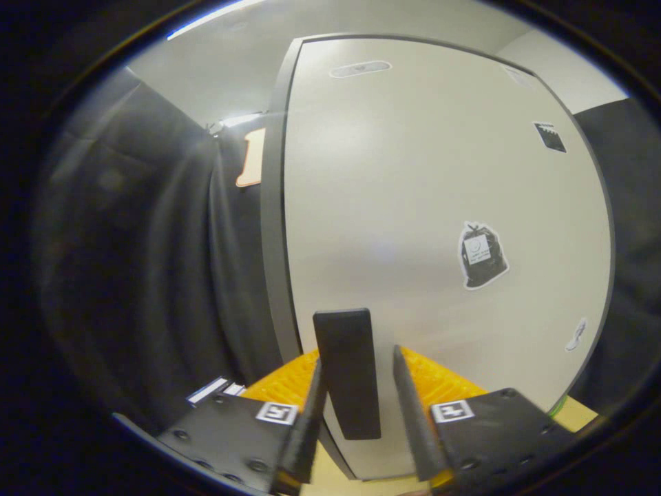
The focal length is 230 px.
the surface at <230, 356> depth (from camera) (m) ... 0.794
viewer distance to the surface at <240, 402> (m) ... 0.061
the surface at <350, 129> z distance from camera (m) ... 0.146
